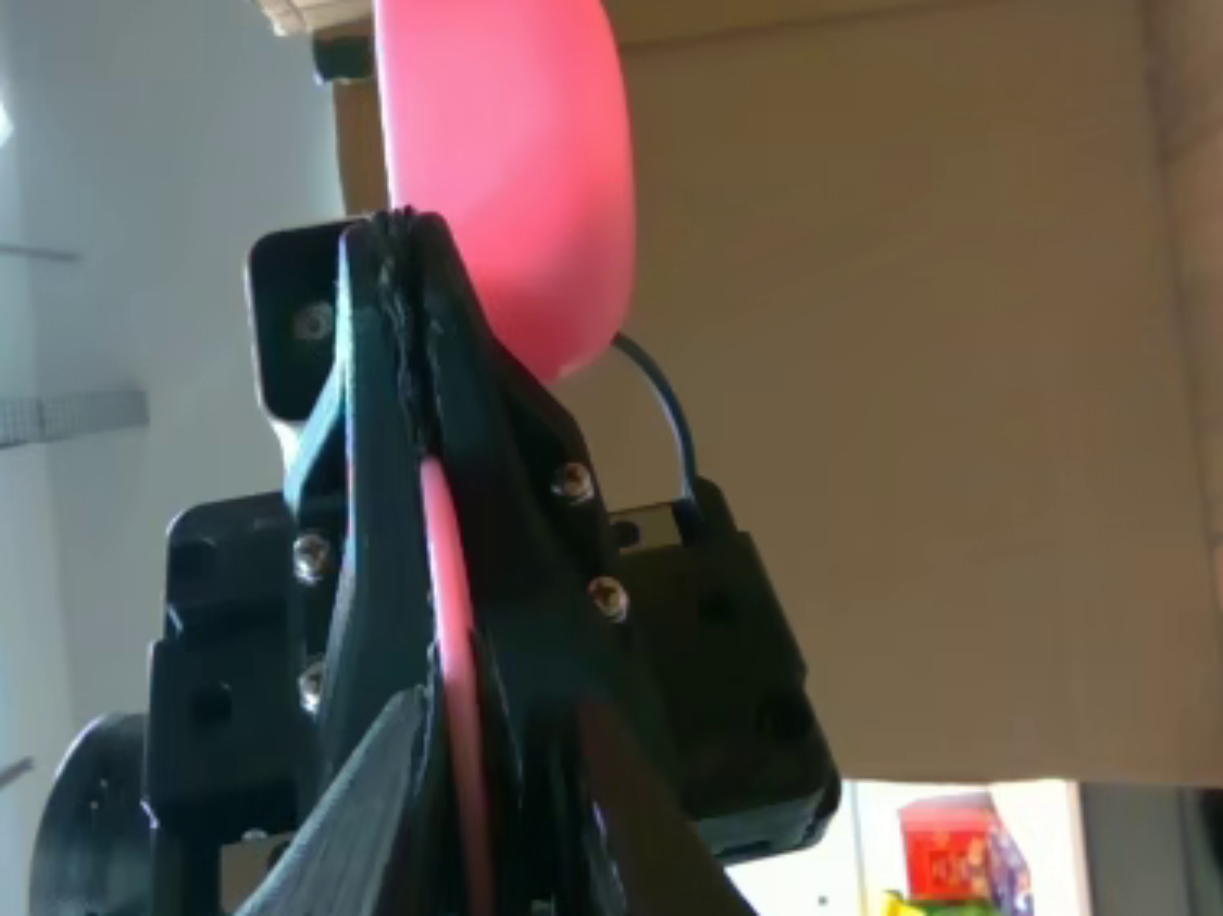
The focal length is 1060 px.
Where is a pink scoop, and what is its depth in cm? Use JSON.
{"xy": [497, 47], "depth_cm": 14.0}
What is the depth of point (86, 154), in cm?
279.3
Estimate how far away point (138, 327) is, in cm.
277.0
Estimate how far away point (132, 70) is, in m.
2.762
